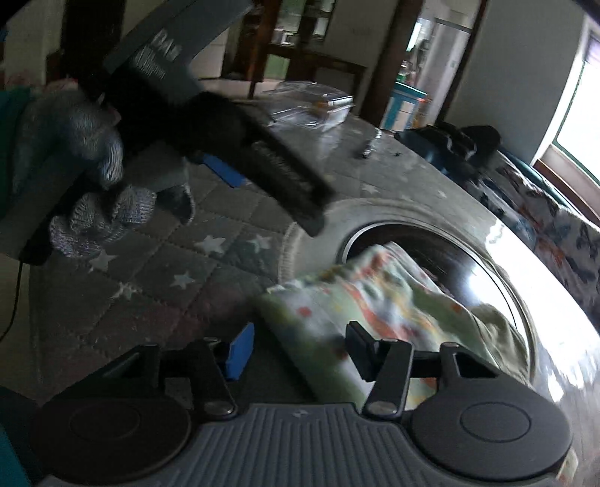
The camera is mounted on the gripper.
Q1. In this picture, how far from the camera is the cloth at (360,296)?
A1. The camera is 0.207 meters from the cloth at (360,296).

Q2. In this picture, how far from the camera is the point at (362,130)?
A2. The camera is 0.592 meters from the point at (362,130).

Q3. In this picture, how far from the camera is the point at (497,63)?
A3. The camera is 1.261 meters from the point at (497,63).

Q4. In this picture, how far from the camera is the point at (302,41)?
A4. The camera is 2.281 meters from the point at (302,41).

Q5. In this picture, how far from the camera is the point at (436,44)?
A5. The camera is 2.835 meters from the point at (436,44).

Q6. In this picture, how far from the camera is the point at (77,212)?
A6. The camera is 0.104 meters from the point at (77,212).

